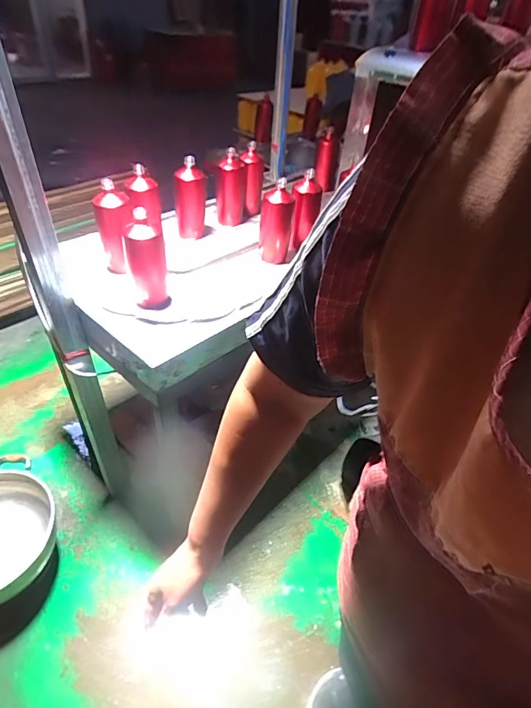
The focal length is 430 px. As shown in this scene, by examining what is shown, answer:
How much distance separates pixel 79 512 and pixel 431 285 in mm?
1311

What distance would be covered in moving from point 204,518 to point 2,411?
1.365m

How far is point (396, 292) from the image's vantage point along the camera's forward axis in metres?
0.207

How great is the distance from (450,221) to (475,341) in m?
0.055

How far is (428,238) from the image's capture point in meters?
0.192

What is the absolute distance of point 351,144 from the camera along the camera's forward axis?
1.315 metres

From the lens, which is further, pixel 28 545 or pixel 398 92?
pixel 398 92

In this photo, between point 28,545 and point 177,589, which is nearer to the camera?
point 177,589

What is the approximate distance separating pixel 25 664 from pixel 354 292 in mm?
1212

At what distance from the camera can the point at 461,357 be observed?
203 mm

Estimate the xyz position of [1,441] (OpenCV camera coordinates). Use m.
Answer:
(-0.878, 0.289, 1.421)

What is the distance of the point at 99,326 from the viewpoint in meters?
0.882

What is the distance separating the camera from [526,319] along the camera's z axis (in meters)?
0.173

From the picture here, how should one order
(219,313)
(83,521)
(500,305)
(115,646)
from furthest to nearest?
(83,521) > (115,646) > (219,313) > (500,305)

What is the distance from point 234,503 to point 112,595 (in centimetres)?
86.1

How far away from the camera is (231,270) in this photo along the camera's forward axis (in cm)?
106.7

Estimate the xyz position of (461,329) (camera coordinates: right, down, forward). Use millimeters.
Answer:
(90, -11, 196)

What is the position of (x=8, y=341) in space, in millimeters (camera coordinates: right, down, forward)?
(-1061, -52, 1763)

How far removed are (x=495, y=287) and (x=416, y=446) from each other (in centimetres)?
11.7

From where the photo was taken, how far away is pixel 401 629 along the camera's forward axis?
42.2 cm

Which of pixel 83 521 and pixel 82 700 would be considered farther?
pixel 83 521

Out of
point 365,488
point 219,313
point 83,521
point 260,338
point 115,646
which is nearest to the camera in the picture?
point 260,338

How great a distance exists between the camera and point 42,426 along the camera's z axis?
1.453 m
